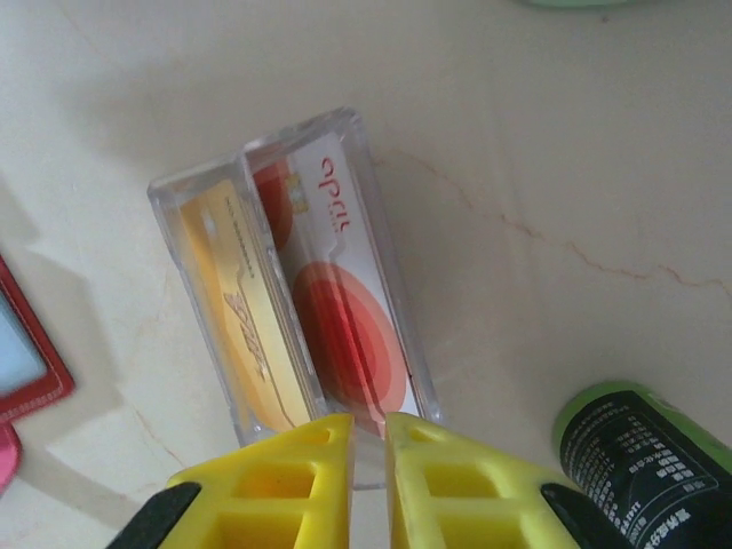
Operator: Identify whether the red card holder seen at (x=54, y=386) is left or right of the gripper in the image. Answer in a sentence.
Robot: For alignment with the red card holder seen at (x=54, y=386), the direction of travel is left.
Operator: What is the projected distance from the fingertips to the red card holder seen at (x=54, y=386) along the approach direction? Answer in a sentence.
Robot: The fingertips would draw level with the red card holder seen at (x=54, y=386) after a forward move of 7.9cm.
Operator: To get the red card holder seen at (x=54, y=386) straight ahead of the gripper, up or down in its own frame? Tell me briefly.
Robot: Move the gripper down.
